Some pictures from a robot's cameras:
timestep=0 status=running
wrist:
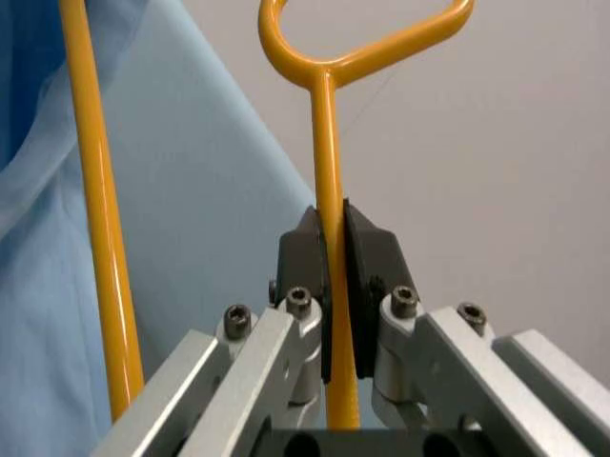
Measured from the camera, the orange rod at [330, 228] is 12.6 centimetres away.
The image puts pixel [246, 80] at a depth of 67.3 centimetres.
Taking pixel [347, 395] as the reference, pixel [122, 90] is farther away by 53.6 centimetres.
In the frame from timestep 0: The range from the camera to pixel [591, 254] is 57.4 centimetres.
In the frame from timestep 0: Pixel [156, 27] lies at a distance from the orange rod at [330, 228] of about 70.6 centimetres.
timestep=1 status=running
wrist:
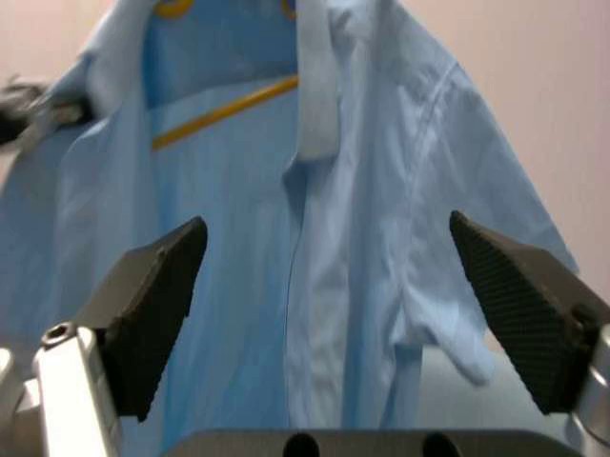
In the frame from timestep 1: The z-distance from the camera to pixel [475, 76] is 57.5 centimetres.
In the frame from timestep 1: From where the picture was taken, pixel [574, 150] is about 51.1 centimetres away.
